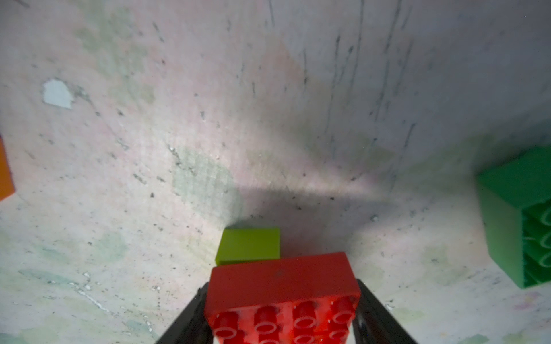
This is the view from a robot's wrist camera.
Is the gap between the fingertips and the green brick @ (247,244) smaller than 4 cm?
yes
